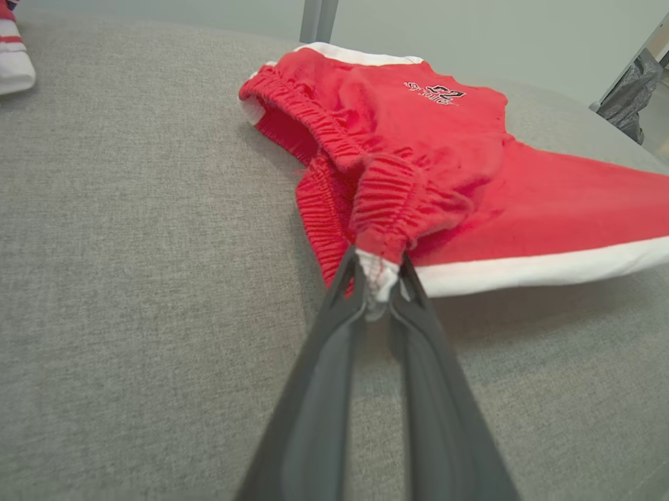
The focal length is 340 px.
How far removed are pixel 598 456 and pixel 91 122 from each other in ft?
1.059

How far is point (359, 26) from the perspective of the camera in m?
0.643

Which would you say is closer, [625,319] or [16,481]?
[16,481]

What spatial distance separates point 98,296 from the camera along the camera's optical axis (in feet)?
0.447

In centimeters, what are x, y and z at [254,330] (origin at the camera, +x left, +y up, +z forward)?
(3.3, -3.3, 14.3)

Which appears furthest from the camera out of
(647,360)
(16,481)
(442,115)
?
(442,115)

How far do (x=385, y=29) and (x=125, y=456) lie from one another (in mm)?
768

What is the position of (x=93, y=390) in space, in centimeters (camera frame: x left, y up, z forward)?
(8.2, -4.7, 12.0)

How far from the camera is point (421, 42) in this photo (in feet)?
2.292

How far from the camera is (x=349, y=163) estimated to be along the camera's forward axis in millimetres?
161

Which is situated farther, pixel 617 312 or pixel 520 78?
pixel 520 78

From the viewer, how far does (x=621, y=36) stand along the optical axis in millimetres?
805

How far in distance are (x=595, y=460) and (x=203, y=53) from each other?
37.4 cm

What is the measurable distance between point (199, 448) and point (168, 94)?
0.679 ft

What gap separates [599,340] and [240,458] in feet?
0.677

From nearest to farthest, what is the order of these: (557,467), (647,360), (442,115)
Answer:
(557,467)
(647,360)
(442,115)

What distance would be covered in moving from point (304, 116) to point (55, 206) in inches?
4.79

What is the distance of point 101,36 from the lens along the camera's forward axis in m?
0.256

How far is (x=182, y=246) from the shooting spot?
0.514 feet

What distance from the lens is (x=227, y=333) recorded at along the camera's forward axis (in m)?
0.140

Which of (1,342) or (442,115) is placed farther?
(442,115)

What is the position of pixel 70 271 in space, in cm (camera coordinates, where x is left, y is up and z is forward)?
(10.4, -0.8, 13.9)

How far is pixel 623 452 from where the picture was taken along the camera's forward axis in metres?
0.167
